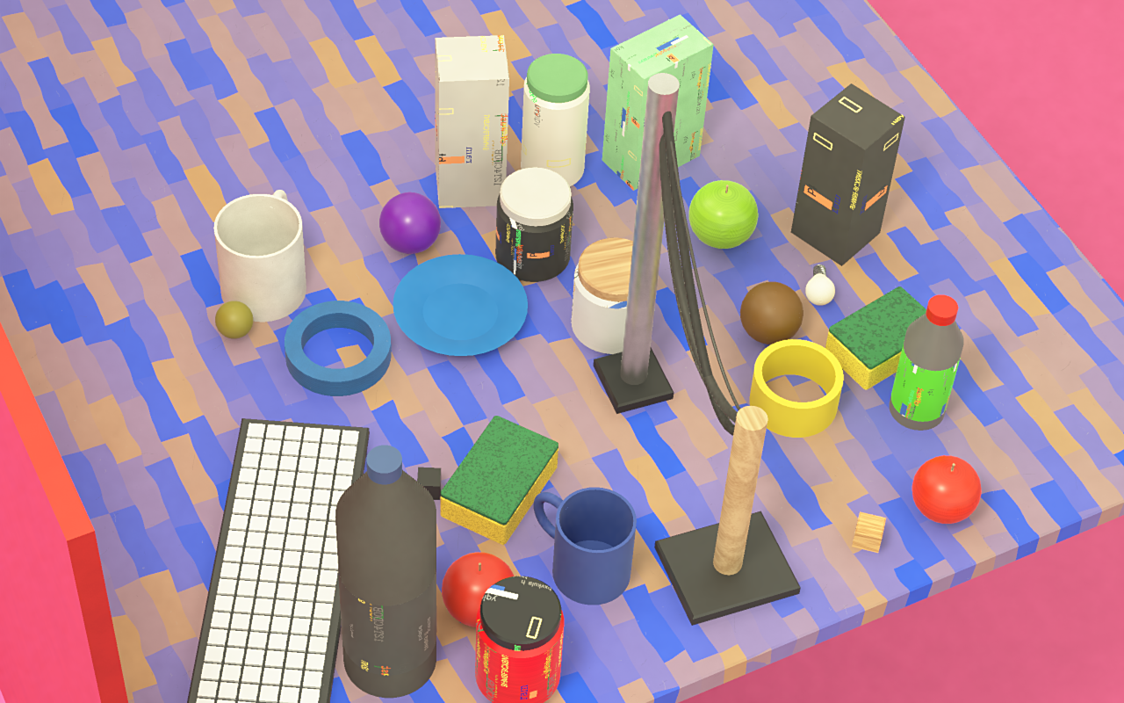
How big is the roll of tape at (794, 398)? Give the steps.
True size ≈ 10.3 cm
Opposite edges: (788, 435), (804, 340)
Apparent size = √((804 - 788)² + (435 - 340)²) = 96 px
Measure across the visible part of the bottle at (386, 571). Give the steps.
True size ≈ 8.6 cm
Opposite edges: (338, 571), (435, 571)
Apparent size = 435 - 338 = 97 px
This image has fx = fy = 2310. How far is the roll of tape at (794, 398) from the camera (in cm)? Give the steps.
Distance from the camera = focal length × true size / apparent size = 2310 × 10.3 / 96 = 247.8 cm
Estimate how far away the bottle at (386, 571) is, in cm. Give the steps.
Distance from the camera = focal length × true size / apparent size = 2310 × 8.6 / 97 = 204.8 cm
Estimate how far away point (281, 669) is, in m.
2.153
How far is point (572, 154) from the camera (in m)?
2.545
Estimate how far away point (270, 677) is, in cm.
214.7
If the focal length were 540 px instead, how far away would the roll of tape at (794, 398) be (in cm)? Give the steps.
Distance from the camera = focal length × true size / apparent size = 540 × 10.3 / 96 = 57.9 cm
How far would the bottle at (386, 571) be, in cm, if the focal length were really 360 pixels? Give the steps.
Distance from the camera = focal length × true size / apparent size = 360 × 8.6 / 97 = 31.9 cm
